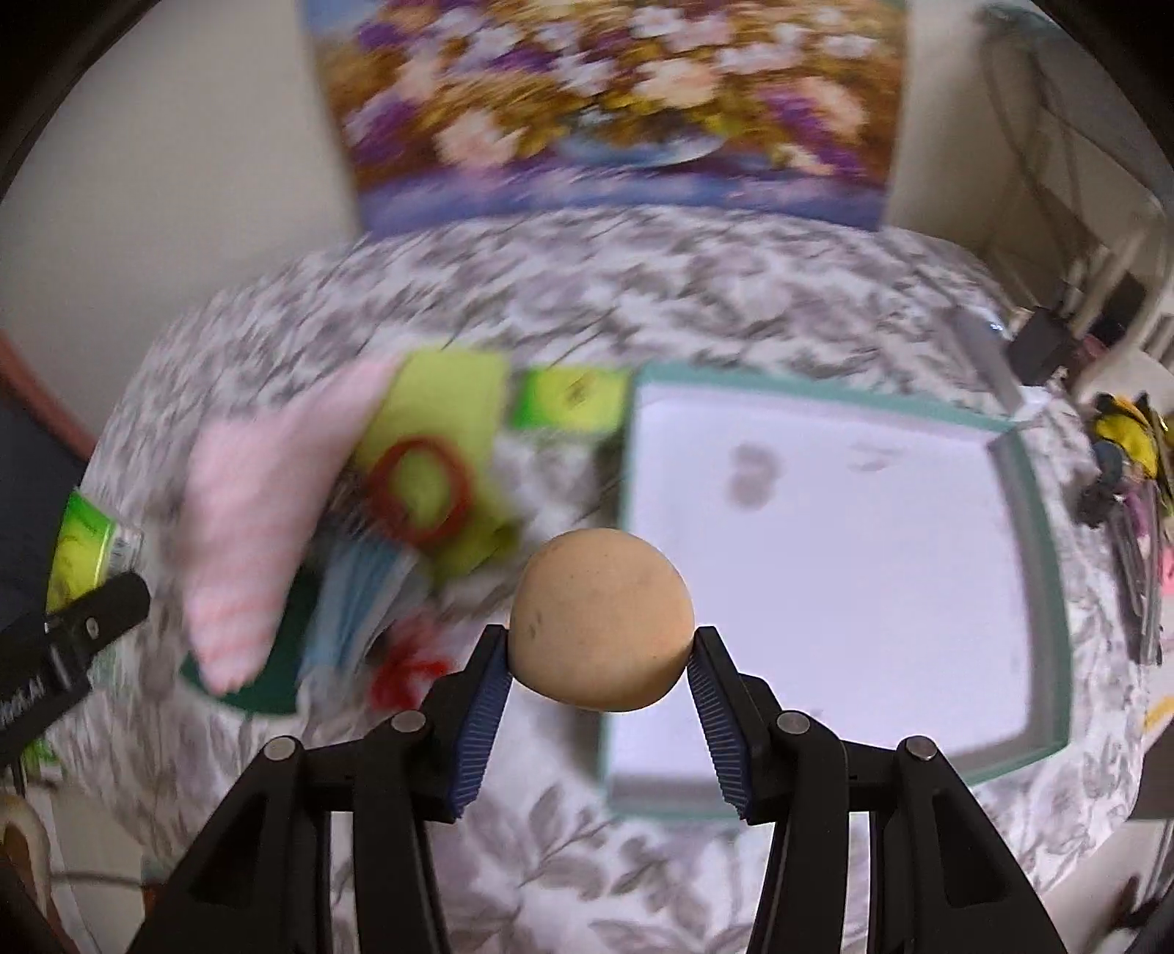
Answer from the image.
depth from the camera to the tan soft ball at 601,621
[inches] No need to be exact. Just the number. 4
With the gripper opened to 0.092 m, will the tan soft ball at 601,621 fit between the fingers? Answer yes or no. yes
